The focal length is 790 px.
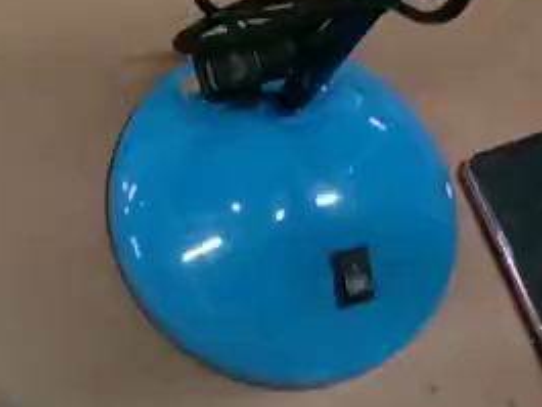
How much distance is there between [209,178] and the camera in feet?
0.967

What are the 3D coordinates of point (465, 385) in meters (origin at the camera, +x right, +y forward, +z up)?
(0.079, 0.313, -0.074)

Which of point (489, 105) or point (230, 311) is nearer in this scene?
point (230, 311)

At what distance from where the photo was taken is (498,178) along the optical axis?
342 millimetres

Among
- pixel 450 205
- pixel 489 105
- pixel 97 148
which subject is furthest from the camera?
pixel 489 105

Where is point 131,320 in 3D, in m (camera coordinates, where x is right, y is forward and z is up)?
(-0.048, 0.283, -0.041)

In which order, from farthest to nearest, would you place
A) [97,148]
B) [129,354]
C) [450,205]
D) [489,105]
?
[489,105] → [450,205] → [97,148] → [129,354]

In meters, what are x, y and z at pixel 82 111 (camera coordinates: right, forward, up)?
(-0.069, 0.303, 0.034)

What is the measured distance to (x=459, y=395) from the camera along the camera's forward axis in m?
0.311

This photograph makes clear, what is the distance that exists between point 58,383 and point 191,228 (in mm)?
69

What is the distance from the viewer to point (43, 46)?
1.006 ft

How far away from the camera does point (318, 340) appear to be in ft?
0.953

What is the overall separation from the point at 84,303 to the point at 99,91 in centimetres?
8.1

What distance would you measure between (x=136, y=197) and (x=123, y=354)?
0.055m

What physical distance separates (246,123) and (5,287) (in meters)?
0.102

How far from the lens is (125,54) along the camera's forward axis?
31.5 cm

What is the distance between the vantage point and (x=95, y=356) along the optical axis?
10.86 inches

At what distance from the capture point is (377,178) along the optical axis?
31.8 cm

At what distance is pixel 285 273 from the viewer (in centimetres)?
29.5

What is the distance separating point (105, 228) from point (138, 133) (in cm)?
3.6

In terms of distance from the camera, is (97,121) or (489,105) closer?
(97,121)

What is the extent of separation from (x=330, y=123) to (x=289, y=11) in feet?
0.242

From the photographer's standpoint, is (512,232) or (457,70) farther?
(457,70)
